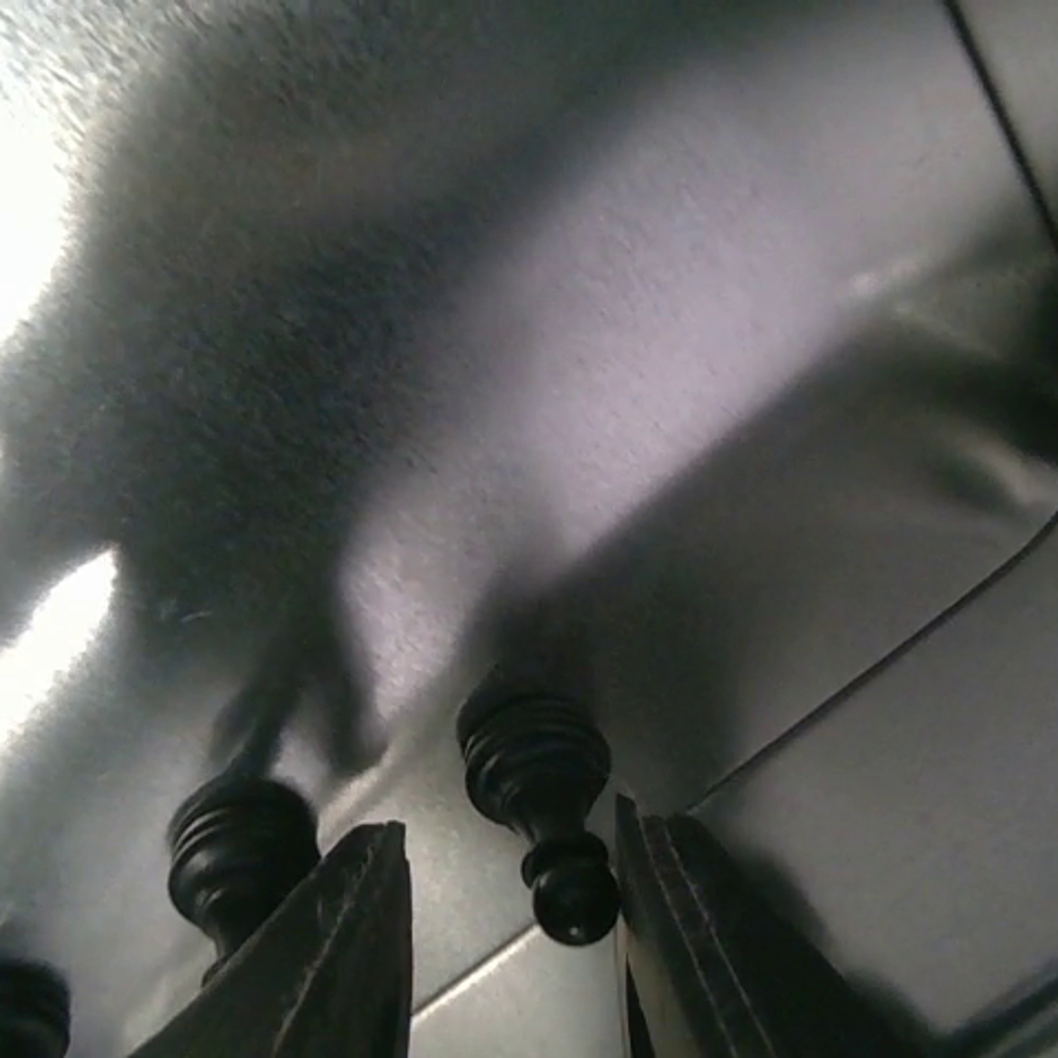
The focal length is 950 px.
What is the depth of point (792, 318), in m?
0.09
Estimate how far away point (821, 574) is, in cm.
10.4
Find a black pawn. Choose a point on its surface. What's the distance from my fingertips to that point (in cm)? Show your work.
Where the fingertips would meet: pixel (532, 874), depth: about 9.5 cm
Black pawn: pixel (538, 759), depth: about 9.8 cm
Forward = object depth - fingertip depth = 9.8 - 9.5 = 0.3 cm
Right of the fingertips: about 0.1 cm
Down from the fingertips: about -1.1 cm
Distance = sqrt(forward^2 + right^2 + down^2) = sqrt(0.3^2 + 0.1^2 + (-1.1)^2) = 1.1 cm
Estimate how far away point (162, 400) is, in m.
0.08
